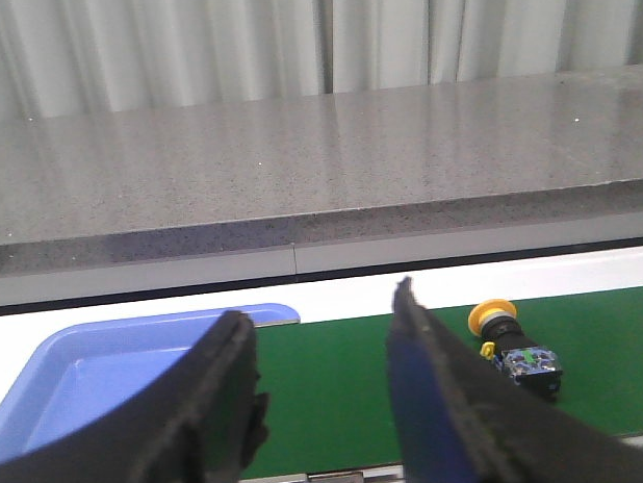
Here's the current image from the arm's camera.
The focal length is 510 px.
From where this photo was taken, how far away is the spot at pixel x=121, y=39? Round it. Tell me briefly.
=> Along the camera's viewing axis, the spot at pixel x=121, y=39 is 110 centimetres out.
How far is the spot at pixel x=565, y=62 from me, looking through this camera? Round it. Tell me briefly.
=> The camera sees the spot at pixel x=565, y=62 at a depth of 121 centimetres.
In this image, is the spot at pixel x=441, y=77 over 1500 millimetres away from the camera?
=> No.
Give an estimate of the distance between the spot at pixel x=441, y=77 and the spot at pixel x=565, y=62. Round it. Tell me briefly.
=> distance from the spot at pixel x=441, y=77 to the spot at pixel x=565, y=62 is roughly 31 centimetres
